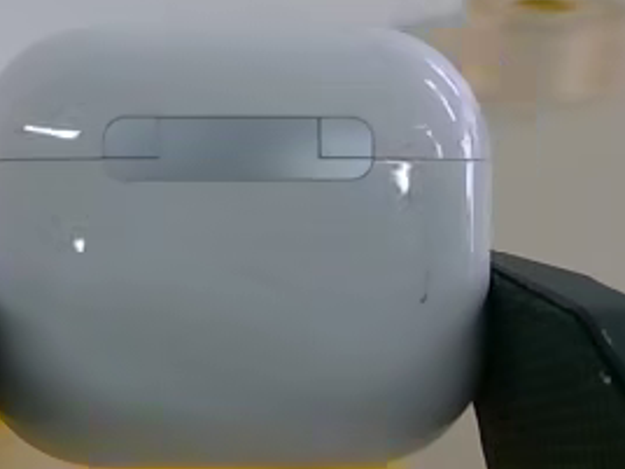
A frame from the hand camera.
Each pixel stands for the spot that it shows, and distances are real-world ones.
dist point (355,73) to point (85,358)?
3.8 cm
Work out how far point (288,428) is from the camera's viewpoint.
8.9 cm
20 cm — is point (110,372) closer than that to the camera?
Yes
